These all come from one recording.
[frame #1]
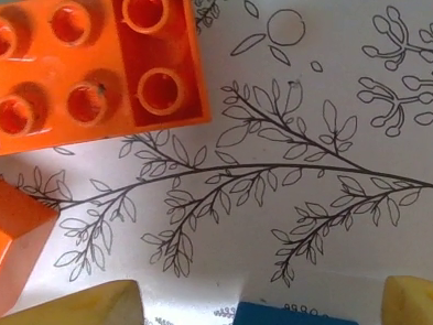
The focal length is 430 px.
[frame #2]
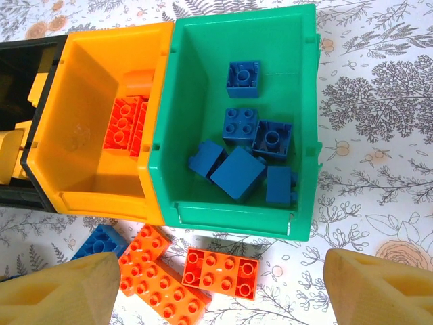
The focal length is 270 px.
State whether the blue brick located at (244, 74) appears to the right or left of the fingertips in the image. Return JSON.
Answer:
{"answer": "right"}
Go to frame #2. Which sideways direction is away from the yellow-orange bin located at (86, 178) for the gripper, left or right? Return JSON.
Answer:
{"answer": "right"}
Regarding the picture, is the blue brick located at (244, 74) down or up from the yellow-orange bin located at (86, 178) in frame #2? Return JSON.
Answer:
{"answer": "up"}
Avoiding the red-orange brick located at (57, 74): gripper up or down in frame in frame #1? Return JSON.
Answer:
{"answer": "down"}
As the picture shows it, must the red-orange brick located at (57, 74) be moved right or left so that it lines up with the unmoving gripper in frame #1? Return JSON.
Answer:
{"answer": "right"}
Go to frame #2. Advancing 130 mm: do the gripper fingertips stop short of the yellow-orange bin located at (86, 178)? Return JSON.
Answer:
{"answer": true}
